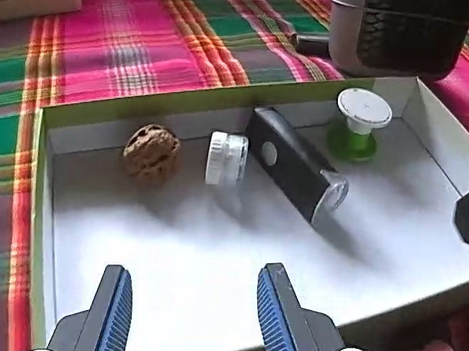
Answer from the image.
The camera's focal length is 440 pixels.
Q: Does dragging the brown walnut leftward take it away from the middle of the image?
A: yes
Q: Pushing it toward the image centre, which direction does the brown walnut go: right or left?
A: right
